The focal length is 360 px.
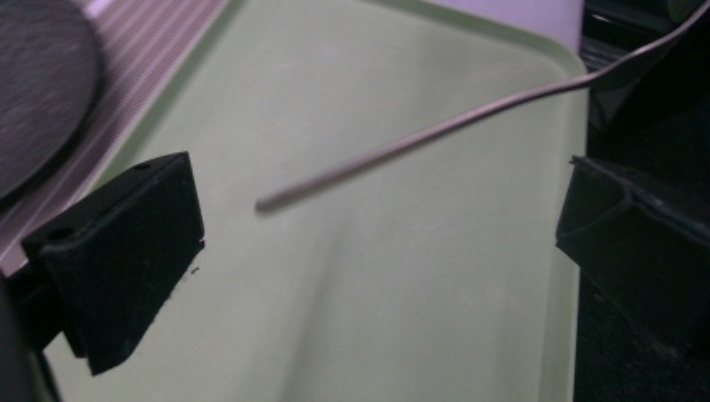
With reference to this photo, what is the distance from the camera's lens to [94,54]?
0.747 feet

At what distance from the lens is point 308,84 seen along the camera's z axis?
25.0 centimetres

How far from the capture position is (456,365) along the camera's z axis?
184 mm

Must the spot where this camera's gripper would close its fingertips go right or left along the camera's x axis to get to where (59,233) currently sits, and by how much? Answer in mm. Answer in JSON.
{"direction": "left", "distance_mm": 51}

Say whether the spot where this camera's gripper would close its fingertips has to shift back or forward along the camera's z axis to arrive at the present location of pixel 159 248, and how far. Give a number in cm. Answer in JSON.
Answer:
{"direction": "back", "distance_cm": 3.4}

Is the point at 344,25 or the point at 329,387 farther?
the point at 344,25

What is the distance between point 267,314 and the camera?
0.616 ft

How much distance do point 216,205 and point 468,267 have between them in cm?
14.8

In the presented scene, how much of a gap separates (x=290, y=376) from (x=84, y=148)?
0.183 meters

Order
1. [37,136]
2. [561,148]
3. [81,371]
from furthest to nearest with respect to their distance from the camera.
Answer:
[561,148] > [37,136] > [81,371]

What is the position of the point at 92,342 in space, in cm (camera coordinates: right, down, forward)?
(-4.3, 2.3, 5.8)

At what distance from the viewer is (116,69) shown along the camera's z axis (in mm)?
246

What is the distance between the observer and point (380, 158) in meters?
0.231

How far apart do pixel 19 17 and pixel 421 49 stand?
0.275 m

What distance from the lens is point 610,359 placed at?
20.5cm

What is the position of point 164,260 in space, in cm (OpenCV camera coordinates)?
(-3.9, 1.2, 7.5)

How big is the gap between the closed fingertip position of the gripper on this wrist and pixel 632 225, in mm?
63

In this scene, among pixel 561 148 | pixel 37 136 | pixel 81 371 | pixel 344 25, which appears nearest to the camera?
pixel 81 371

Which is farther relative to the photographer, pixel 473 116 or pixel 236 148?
pixel 473 116

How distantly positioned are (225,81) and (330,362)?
0.190 meters

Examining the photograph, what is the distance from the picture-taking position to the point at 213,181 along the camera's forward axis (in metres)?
0.215

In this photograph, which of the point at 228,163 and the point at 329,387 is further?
the point at 228,163

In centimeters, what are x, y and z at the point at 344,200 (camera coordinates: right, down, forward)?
(-0.7, -0.1, 21.7)

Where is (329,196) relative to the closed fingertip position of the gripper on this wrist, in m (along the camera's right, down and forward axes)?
(-0.020, 0.002, 0.110)

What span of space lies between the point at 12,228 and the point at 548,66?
0.363m

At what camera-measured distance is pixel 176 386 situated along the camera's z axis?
17.1 centimetres

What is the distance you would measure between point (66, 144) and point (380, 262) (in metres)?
0.200
